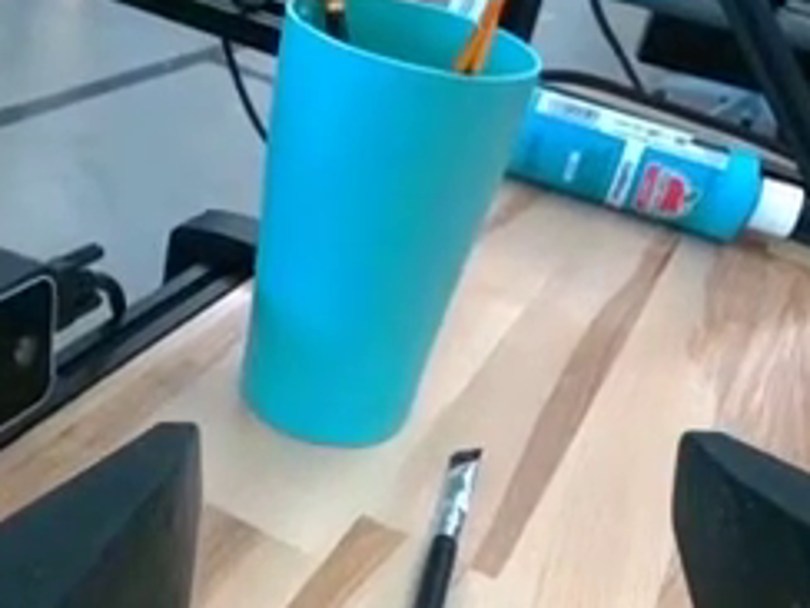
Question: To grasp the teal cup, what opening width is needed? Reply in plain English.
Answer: Close to 2.5 inches.

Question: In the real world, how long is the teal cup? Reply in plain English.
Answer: Looks like 5.7 inches.

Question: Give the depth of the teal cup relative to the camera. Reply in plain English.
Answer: 11.5 inches or so.

